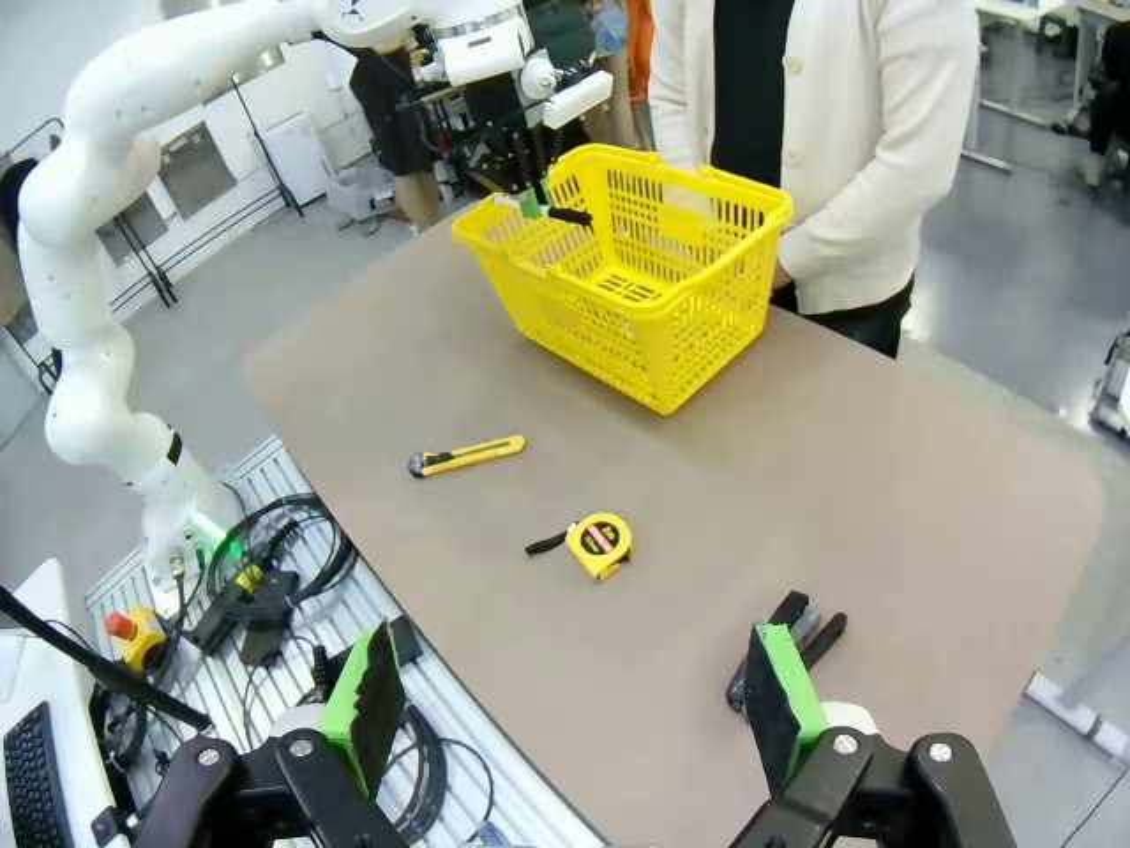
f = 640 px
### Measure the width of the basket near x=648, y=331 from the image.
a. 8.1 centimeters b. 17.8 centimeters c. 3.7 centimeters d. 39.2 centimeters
d.

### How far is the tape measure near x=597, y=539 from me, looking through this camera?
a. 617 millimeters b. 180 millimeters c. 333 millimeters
a.

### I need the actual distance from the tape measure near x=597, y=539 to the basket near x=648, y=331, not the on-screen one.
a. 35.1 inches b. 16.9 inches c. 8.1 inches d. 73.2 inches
c.

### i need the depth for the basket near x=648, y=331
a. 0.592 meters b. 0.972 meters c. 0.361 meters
a.

